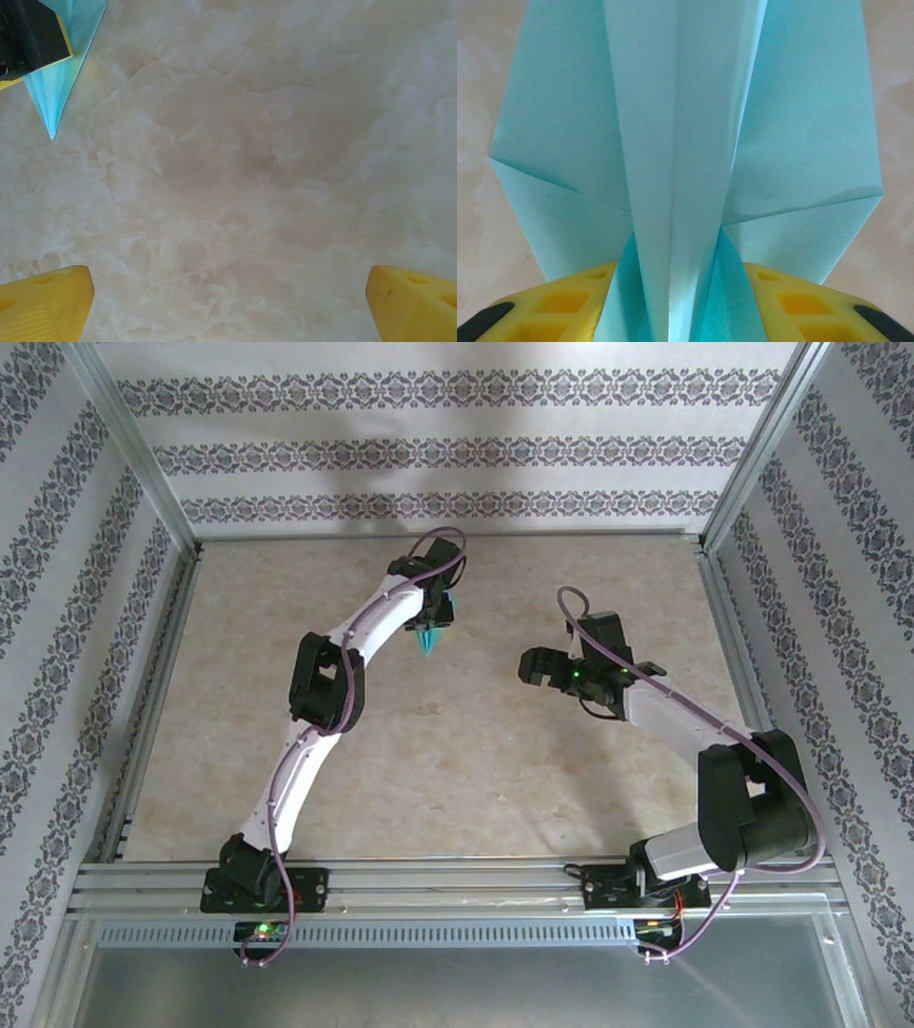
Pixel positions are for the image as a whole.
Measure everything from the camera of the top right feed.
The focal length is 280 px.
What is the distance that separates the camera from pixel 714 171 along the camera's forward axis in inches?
3.34

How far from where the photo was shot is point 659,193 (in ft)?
0.269

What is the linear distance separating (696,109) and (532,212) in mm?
61

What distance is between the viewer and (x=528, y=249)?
92 millimetres

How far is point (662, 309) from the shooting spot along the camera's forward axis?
0.084m

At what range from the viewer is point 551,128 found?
0.289 feet

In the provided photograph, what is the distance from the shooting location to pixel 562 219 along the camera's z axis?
9.0cm

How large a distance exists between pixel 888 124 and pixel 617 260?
97mm

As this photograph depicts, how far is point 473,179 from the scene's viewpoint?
0.297 ft

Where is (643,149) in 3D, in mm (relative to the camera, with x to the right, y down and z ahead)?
(-11, -7, 83)

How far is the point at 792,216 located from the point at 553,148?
0.079 m

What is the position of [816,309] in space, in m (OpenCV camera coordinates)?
(0.033, 0.033, 0.068)

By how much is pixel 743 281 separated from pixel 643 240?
31mm

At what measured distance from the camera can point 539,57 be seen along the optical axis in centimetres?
8.6

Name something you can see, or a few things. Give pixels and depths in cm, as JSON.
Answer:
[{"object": "folded plane", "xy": [686, 142], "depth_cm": 8.0}]
